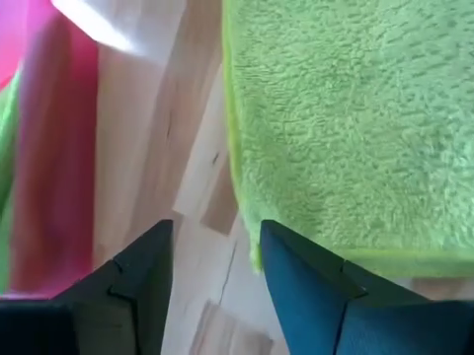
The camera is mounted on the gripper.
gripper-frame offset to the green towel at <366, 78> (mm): right 70, up 50, forward 59
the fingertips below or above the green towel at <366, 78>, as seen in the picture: below
